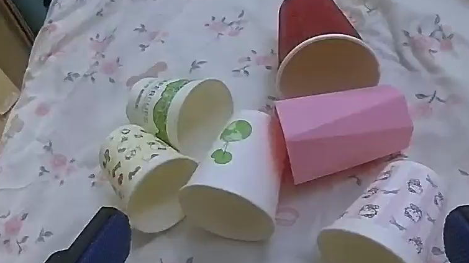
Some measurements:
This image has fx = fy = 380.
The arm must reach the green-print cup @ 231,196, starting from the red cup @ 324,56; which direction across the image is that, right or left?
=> left
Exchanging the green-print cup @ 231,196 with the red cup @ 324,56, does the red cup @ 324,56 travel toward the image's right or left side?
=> left
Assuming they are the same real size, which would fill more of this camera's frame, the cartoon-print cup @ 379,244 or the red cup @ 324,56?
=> the cartoon-print cup
